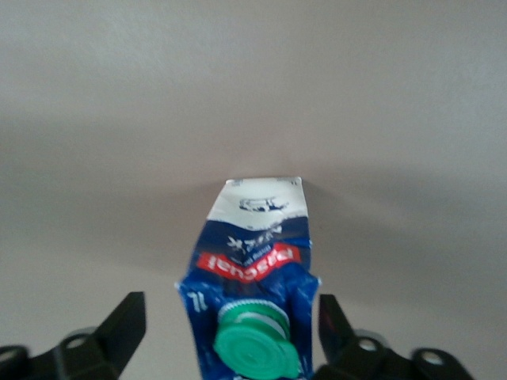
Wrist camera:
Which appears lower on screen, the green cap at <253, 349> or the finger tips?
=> The green cap at <253, 349>.
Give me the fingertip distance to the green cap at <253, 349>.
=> Approximately 4.7 cm.
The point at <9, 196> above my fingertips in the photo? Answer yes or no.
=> Yes.
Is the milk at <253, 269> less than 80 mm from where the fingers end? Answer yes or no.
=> Yes.
